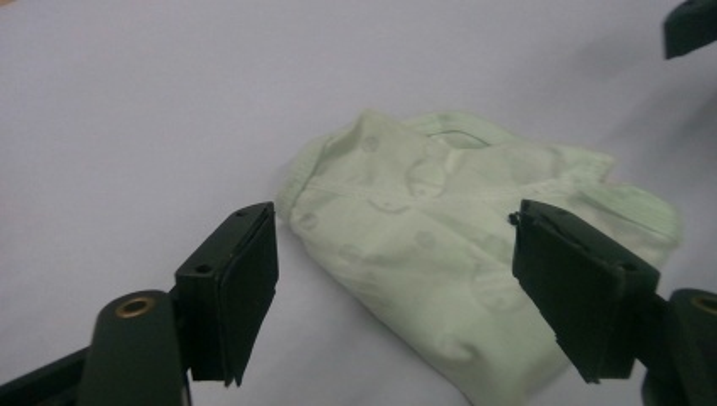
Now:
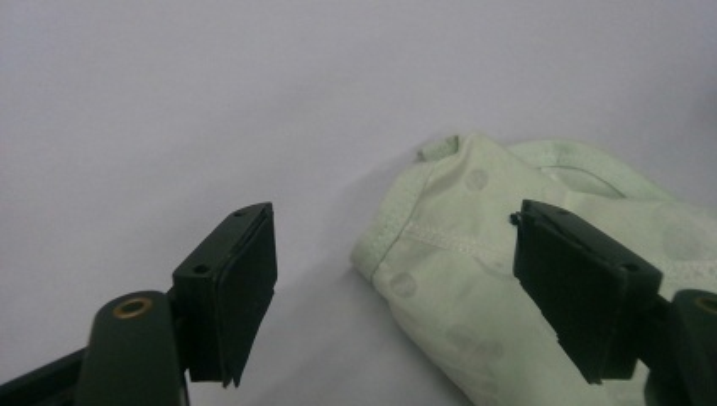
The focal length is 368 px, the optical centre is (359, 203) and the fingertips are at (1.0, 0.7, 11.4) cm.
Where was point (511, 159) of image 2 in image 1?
[397, 127]
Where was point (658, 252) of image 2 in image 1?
[509, 181]
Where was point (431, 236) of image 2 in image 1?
[331, 186]
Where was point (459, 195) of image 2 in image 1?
[356, 156]
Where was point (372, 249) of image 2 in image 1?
[285, 199]
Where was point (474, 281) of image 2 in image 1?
[366, 216]
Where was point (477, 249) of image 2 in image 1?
[370, 194]
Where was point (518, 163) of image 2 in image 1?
[403, 129]
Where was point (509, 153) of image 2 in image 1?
[397, 122]
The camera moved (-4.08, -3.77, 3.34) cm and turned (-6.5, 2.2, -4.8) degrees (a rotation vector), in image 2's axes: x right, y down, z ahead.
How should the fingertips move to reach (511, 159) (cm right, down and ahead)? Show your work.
In image 1: (397, 127)
Lens distortion: small
Corrected for the turn = (397, 127) rotated by (6.5, -2.2, 4.8) degrees = (392, 86)
Shift in x = 392 − 511 = -119 px
Pixels from centre = 392 − 359 = 33 px
Depth = (focal length × move right − pixels from centre × move ahead) ÷ shift = (368 × (-4.08) − 33 × 3.34) ÷ (-119) = (-1501.44 − 110.22) ÷ (-119) = -1611.66 ÷ (-119) = 13.5 cm
Right of the camera = (x − centre x) × depth ÷ focal length = (511 − 359) × 13.5 ÷ 368 = 5.6 cm
Down from the camera = (y − centre y) × depth ÷ focal length = (159 − 203) × 13.5 ÷ 368 = -1.6 cm
From the fingertips = (right, down, depth) − fingertips = (5.6, -1.6, 13.5) − (1.0, 0.7, 11.4) = (4.6, -2.3, 2.1) cm
If I closed now, would that point be between the fingertips? no
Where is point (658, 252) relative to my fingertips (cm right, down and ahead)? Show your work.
In image 1: (509, 181)
Lens distortion: small
Corrected for the turn = (509, 181) rotated by (6.5, -2.2, 4.8) degrees = (497, 151)
Shift in x = 497 − 658 = -161 px
Pixels from centre = 497 − 359 = 138 px
Depth = (focal length × move right − pixels from centre × move ahead) ÷ shift = (368 × (-4.08) − 138 × 3.34) ÷ (-161) = (-1501.44 − 460.92) ÷ (-161) = -1962.36 ÷ (-161) = 12.2 cm
Right of the camera = (x − centre x) × depth ÷ focal length = (658 − 359) × 12.2 ÷ 368 = 9.9 cm
Down from the camera = (y − centre y) × depth ÷ focal length = (252 − 203) × 12.2 ÷ 368 = 1.6 cm
From the fingertips = (right, down, depth) − fingertips = (9.9, 1.6, 12.2) − (1.0, 0.7, 11.4) = (8.9, 0.9, 0.8) cm
If I closed now, would that point be between the fingertips? no
